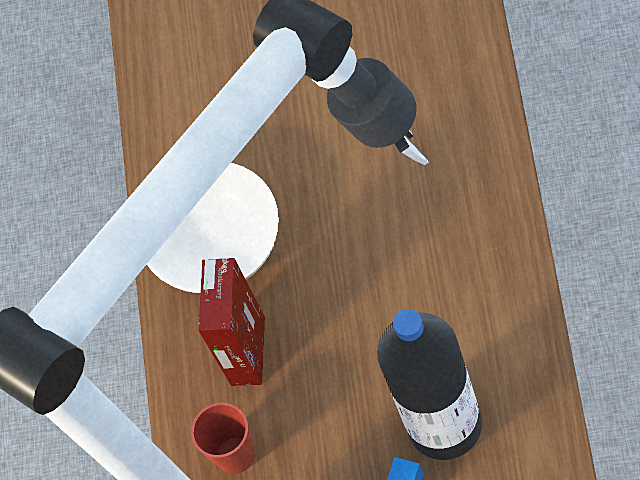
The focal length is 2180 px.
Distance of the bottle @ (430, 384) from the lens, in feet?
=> 7.6 ft
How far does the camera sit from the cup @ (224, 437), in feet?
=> 8.5 ft
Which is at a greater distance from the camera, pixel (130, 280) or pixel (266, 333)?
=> Pixel (266, 333)
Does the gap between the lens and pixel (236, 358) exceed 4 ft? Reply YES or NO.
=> YES
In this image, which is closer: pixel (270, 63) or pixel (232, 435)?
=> Pixel (270, 63)
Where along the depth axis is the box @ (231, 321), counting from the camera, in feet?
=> 8.1 ft
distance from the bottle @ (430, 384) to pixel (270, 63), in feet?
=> 1.5 ft
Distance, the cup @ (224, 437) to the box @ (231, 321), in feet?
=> 0.6 ft
